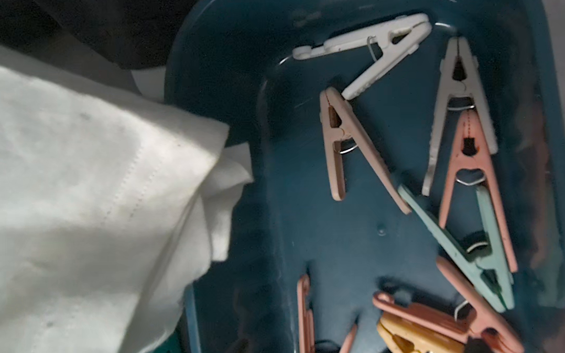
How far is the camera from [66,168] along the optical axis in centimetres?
12.0

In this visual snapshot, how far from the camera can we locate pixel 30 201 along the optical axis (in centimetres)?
12.2

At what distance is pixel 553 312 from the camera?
0.128 m

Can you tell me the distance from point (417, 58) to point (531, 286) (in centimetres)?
12.4

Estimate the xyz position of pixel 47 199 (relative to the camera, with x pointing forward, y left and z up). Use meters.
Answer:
(0.122, 0.068, -0.006)

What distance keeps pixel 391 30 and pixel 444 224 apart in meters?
0.100

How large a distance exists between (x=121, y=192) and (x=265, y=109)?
11.3cm

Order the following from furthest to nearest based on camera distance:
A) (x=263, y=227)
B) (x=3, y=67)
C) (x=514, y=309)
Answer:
(x=263, y=227) → (x=514, y=309) → (x=3, y=67)

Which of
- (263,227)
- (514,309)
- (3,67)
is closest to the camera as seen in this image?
(3,67)

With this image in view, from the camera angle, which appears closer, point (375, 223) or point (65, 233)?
point (65, 233)

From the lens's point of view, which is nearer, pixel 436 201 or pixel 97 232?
pixel 97 232

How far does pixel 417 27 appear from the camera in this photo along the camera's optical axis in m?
0.171

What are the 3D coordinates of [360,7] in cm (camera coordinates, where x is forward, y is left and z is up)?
(18.3, -4.3, 8.6)

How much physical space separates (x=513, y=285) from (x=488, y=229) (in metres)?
0.032

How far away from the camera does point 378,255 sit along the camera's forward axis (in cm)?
19.8

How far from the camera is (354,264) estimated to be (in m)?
0.205

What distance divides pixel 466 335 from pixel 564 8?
16.3 centimetres

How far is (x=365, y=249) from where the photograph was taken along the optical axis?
0.202m

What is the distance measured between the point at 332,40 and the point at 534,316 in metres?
0.169

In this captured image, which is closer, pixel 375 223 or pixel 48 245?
pixel 48 245

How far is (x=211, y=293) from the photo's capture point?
186 mm

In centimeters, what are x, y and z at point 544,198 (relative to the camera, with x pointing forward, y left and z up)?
(12.1, -10.2, -0.8)

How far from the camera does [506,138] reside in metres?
0.158
